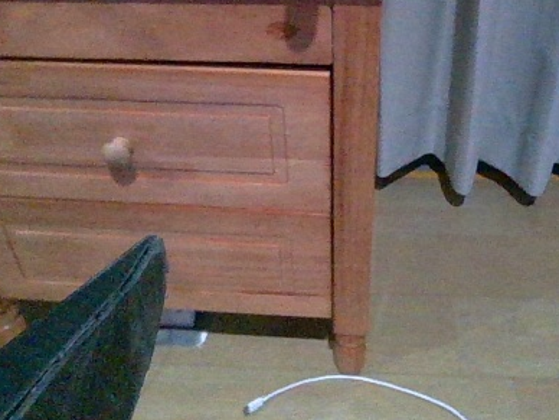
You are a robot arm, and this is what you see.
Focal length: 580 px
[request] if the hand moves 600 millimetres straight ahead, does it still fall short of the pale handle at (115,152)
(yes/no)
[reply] No
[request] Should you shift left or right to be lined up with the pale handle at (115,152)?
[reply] From what I can see, left.
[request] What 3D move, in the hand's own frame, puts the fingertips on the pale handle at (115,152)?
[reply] It's 211 millimetres to the left, 196 millimetres down and 342 millimetres forward in the gripper's frame.
